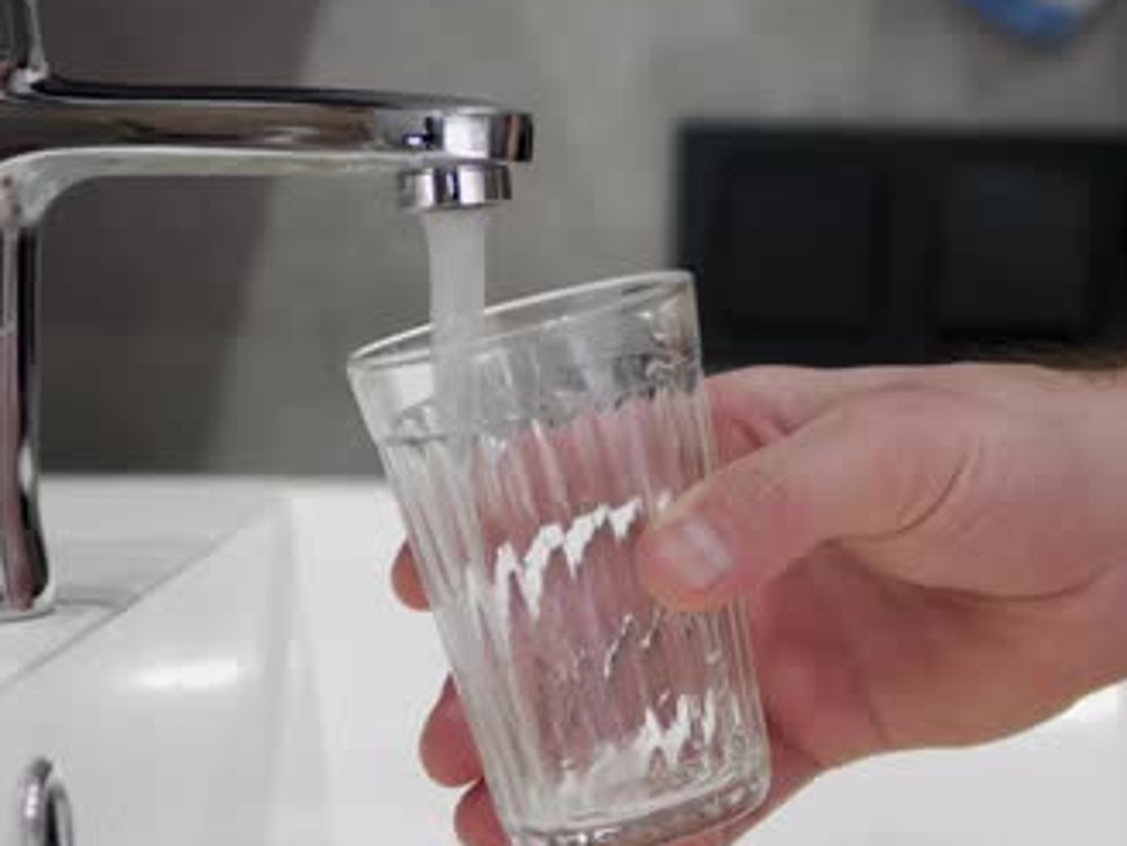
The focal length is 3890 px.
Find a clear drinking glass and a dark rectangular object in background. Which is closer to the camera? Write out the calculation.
Clear drinking glass: at (568, 569), depth: about 73.8 cm
Dark rectangular object in background: at (980, 235), depth: about 135.0 cm
Comparison: 73.8 < 135.0
Closer to the camera: clear drinking glass
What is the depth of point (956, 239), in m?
1.351
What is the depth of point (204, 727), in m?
0.897
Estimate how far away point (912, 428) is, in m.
0.785
